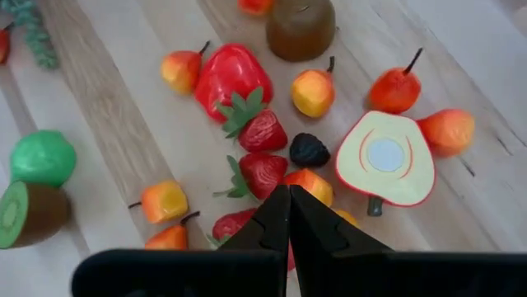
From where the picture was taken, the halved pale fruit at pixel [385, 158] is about 6 inches away.
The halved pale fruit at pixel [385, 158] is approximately 2 inches in width.
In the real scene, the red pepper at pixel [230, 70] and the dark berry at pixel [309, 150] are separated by 3 inches, point to point.
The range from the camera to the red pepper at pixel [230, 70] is 7 inches.
